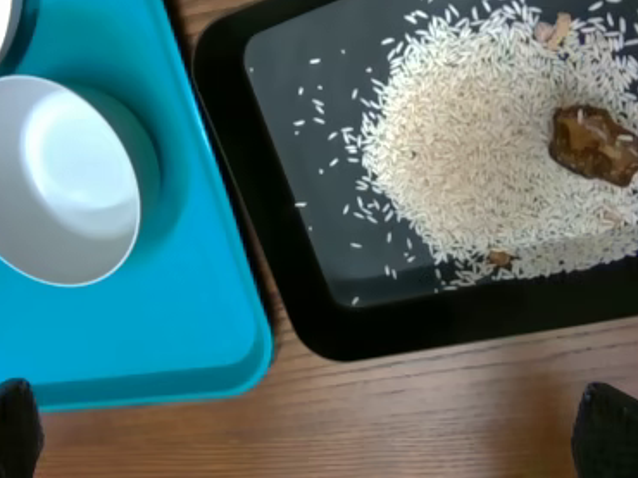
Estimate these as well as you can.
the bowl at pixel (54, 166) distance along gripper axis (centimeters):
25.5
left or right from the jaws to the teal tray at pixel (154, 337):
left
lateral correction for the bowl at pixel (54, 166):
left
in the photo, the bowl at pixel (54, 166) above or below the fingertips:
above
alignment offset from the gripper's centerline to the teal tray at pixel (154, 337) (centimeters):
left by 10.4 / down by 16.9
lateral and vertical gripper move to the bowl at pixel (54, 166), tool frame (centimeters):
left by 15.8 / down by 5.1
